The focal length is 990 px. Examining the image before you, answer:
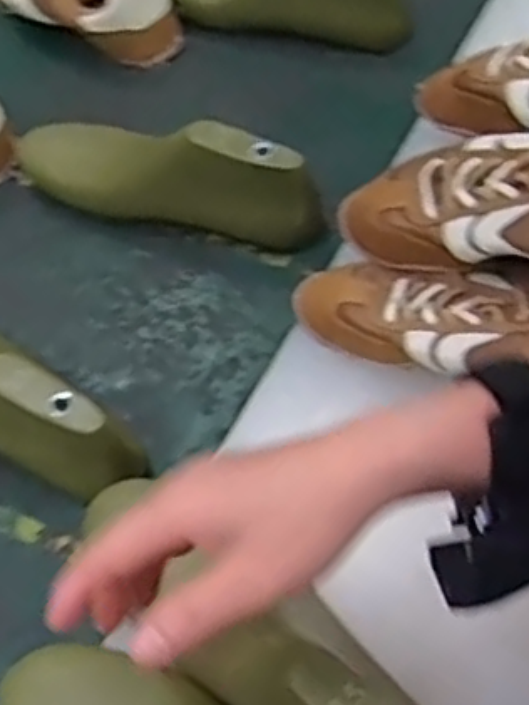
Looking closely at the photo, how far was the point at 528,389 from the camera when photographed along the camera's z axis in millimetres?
360

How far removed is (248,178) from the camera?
0.735 m

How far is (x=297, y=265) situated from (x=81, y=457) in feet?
0.767

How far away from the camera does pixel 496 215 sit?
0.579 meters

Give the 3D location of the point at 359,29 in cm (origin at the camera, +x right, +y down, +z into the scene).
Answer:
(8.6, -29.2, 88.8)

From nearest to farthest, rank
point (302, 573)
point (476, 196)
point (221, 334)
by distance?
1. point (302, 573)
2. point (476, 196)
3. point (221, 334)

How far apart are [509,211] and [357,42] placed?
382 millimetres

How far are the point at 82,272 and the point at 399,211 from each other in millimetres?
275

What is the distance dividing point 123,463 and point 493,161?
0.990 ft

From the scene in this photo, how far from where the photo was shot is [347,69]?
904 mm

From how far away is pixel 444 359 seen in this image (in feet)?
1.945

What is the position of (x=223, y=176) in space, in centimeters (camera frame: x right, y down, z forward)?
(-3.0, -13.1, 73.8)

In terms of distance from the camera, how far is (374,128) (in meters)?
0.903

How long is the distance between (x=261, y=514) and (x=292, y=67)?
0.650 metres

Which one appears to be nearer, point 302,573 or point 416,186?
point 302,573

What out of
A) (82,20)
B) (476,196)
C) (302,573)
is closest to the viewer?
(302,573)

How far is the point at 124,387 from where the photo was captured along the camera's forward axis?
0.714 meters

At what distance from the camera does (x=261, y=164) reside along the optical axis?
72.2 centimetres

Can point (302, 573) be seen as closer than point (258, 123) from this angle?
Yes

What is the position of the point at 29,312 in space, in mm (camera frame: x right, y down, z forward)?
(-178, -31, 762)

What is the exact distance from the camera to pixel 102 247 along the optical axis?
2.603ft

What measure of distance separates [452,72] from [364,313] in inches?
8.07

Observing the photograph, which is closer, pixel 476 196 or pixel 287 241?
pixel 476 196
